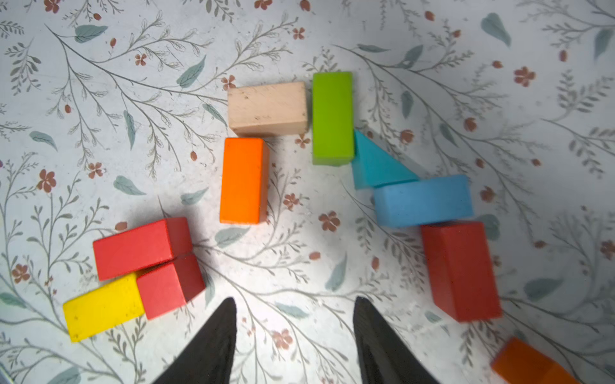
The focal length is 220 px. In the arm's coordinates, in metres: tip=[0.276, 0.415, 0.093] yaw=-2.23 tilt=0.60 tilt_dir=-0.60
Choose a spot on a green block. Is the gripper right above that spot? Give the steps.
Green block: at (332, 118)
Spot straight below the gripper: (302, 269)
Error right in the picture: about 0.021 m
Error up in the picture: about 0.106 m
Picture right, in the arm's axes = (cos(yaw), sin(yaw)) = (cos(-2.23), sin(-2.23)) = (-0.612, -0.790)
Picture up, in the arm's axes = (-sin(yaw), cos(yaw)) = (0.790, -0.612)
Move = error right * picture right + error up * picture up = 0.021 * (-0.612, -0.790) + 0.106 * (0.790, -0.612) = (0.071, -0.081) m
Target = tip + move = (0.276, 0.415) + (0.071, -0.081) = (0.347, 0.334) m
Length of the move = sqrt(0.071^2 + (-0.081)^2) = 0.108 m
Lined up (within 0.02 m)? 0.108 >= 0.02, so no
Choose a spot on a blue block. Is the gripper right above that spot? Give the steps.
Blue block: at (422, 201)
Spot straight below the gripper: (302, 269)
Error right in the picture: about 0.083 m
Error up in the picture: about 0.051 m
Picture right, in the arm's axes = (cos(yaw), sin(yaw)) = (cos(-2.23), sin(-2.23)) = (-0.612, -0.790)
Picture up, in the arm's axes = (-sin(yaw), cos(yaw)) = (0.790, -0.612)
Move = error right * picture right + error up * picture up = 0.083 * (-0.612, -0.790) + 0.051 * (0.790, -0.612) = (-0.011, -0.097) m
Target = tip + move = (0.276, 0.415) + (-0.011, -0.097) = (0.265, 0.318) m
Length of the move = sqrt((-0.011)^2 + (-0.097)^2) = 0.098 m
Lined up (within 0.02 m)? 0.098 >= 0.02, so no
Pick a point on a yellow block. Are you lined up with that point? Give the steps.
Yellow block: at (102, 306)
Spot straight below the gripper: (302, 269)
Error right in the picture: about -0.141 m
Error up in the picture: about -0.021 m
Picture right, in the arm's axes = (cos(yaw), sin(yaw)) = (cos(-2.23), sin(-2.23)) = (-0.612, -0.790)
Picture up, in the arm's axes = (-sin(yaw), cos(yaw)) = (0.790, -0.612)
Move = error right * picture right + error up * picture up = -0.141 * (-0.612, -0.790) + (-0.021) * (0.790, -0.612) = (0.070, 0.124) m
Target = tip + move = (0.276, 0.415) + (0.070, 0.124) = (0.346, 0.539) m
Length of the move = sqrt(0.070^2 + 0.124^2) = 0.142 m
Lined up (within 0.02 m)? 0.142 >= 0.02, so no
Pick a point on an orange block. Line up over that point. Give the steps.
Orange block: at (245, 180)
Spot straight below the gripper: (302, 269)
Error right in the picture: about -0.042 m
Error up in the picture: about 0.064 m
Picture right, in the arm's axes = (cos(yaw), sin(yaw)) = (cos(-2.23), sin(-2.23)) = (-0.612, -0.790)
Picture up, in the arm's axes = (-sin(yaw), cos(yaw)) = (0.790, -0.612)
Move = error right * picture right + error up * picture up = -0.042 * (-0.612, -0.790) + 0.064 * (0.790, -0.612) = (0.076, -0.006) m
Target = tip + move = (0.276, 0.415) + (0.076, -0.006) = (0.352, 0.409) m
Length of the move = sqrt(0.076^2 + (-0.006)^2) = 0.076 m
Already lined up (within 0.02 m)? 0.076 >= 0.02, so no
